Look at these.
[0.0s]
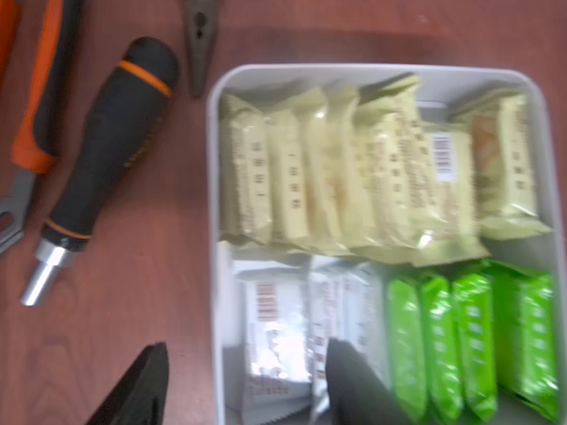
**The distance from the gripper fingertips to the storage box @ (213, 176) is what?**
85 mm.

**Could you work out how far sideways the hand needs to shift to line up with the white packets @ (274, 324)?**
Right: 13 mm.

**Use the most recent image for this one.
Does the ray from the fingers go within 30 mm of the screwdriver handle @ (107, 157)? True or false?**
False.

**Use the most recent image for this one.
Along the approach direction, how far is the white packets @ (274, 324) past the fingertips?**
65 mm.

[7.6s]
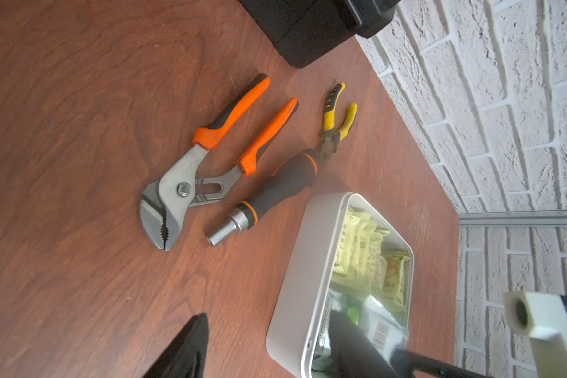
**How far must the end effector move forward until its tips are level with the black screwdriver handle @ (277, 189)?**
133 mm.

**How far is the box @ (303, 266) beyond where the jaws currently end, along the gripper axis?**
113 mm.

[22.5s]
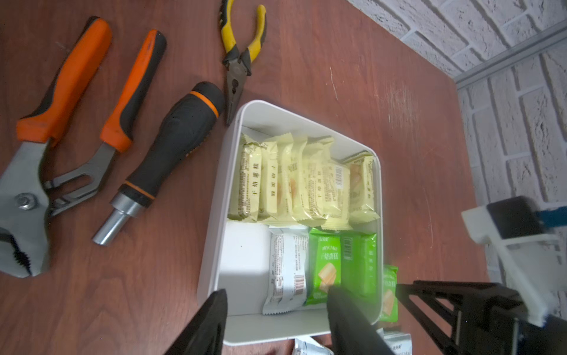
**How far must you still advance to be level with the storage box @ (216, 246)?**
50 mm.

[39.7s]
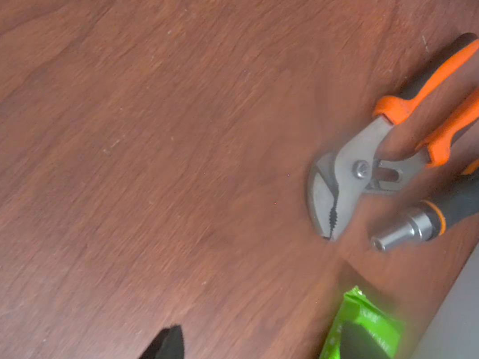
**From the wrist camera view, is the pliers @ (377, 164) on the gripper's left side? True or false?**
False.

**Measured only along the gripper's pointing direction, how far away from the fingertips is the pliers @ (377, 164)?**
114 mm.

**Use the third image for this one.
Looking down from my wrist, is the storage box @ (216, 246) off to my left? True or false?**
True.

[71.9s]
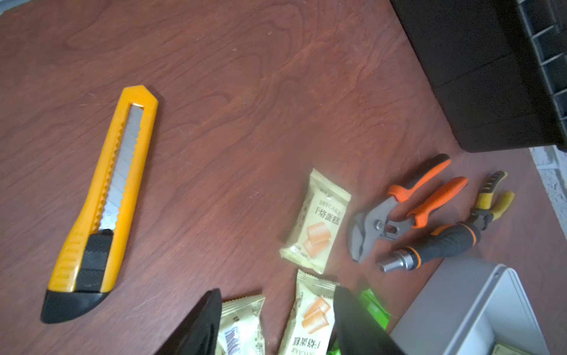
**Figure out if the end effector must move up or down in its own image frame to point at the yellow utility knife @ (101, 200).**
Up.

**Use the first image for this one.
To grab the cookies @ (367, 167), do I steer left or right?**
Right.

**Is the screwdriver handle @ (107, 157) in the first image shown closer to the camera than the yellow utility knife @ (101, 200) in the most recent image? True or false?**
False.

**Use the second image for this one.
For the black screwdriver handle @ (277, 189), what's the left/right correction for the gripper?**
Right: 6 mm.

